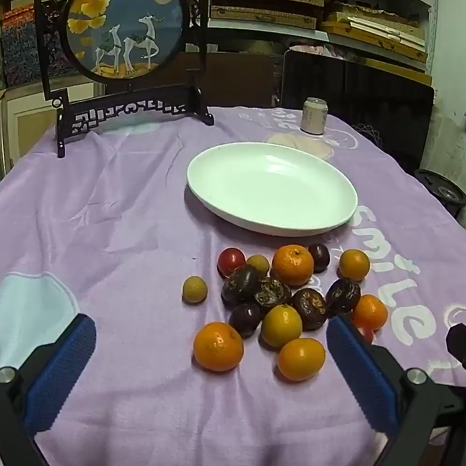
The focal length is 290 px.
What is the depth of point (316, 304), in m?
0.248
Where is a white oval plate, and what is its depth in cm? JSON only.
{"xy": [273, 188], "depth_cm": 43.8}
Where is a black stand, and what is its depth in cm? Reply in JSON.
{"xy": [125, 32], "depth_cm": 50.5}
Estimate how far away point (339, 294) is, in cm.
25.2
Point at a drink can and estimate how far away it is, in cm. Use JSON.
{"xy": [315, 116], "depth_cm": 64.8}
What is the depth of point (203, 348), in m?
0.203
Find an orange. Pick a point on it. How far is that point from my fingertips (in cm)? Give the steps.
Where the fingertips would meet: pixel (209, 308), depth ≈ 13.1 cm
Orange: pixel (219, 346), depth ≈ 20.2 cm
Forward = object depth - fingertip depth = 20.2 - 13.1 = 7.1 cm
Right of the fingertips ≈ 0.7 cm
Down from the fingertips ≈ 4.9 cm
Distance = √(forward² + right² + down²) = √(7.1² + 0.7² + 4.9²) = 8.7 cm
